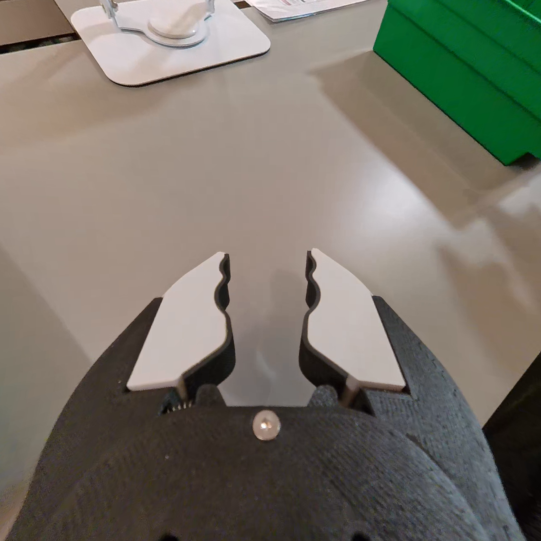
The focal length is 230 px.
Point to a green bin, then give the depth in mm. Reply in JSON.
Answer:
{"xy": [468, 81], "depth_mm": 279}

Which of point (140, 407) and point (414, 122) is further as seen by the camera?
point (414, 122)

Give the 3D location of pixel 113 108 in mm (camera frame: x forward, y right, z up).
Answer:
(252, -174, 180)

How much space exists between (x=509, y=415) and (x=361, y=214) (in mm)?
253

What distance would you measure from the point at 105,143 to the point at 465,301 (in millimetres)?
388

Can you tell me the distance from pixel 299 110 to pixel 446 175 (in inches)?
7.72

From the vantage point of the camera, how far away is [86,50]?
281 mm

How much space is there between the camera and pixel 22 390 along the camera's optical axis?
0.496 feet

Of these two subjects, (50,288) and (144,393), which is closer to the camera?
(144,393)

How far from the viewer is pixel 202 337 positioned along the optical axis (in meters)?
0.07

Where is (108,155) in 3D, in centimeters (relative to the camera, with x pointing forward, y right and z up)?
(22.8, -16.3, 11.6)

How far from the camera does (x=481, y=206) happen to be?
0.855 ft

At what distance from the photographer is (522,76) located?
241mm

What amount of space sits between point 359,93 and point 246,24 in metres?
0.20

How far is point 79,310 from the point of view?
0.568 ft

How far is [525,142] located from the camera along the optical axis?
266mm

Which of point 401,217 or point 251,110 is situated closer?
point 401,217

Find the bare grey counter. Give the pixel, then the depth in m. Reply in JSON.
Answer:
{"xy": [204, 175], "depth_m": 0.233}

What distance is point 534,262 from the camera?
240mm
